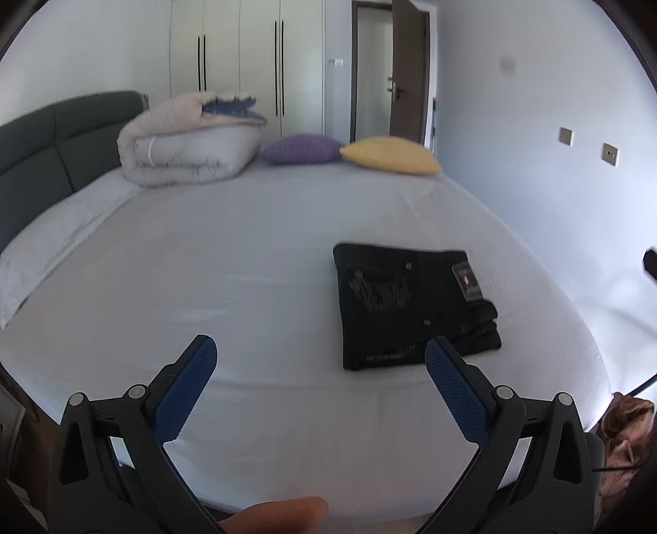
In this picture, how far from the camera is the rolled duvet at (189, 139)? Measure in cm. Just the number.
92.1

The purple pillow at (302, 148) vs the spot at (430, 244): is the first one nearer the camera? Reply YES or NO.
NO

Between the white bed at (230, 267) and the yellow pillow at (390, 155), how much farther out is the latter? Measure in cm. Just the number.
48.0

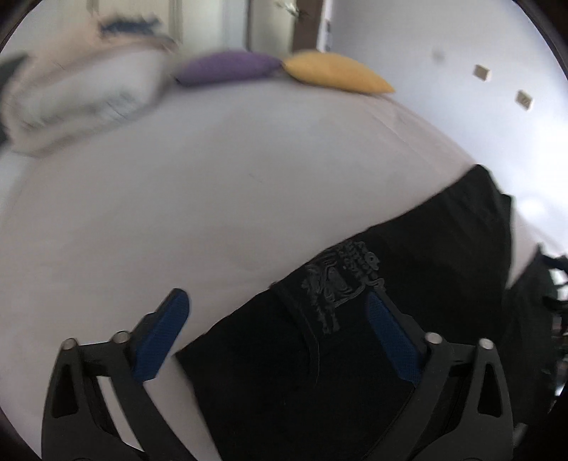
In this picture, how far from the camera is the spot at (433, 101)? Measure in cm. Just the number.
113.0

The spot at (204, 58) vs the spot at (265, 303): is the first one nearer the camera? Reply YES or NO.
NO

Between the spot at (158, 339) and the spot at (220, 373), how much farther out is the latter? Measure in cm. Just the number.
8.1

